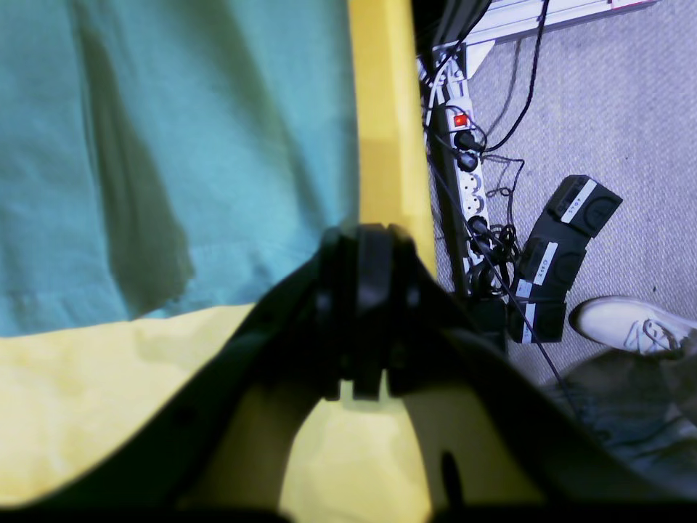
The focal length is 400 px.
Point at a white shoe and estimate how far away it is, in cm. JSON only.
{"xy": [634, 327], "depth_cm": 86.9}
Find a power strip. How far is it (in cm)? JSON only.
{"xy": [470, 184], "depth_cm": 83.9}
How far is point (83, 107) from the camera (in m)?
0.14
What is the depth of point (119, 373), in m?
0.17
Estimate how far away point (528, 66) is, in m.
0.81
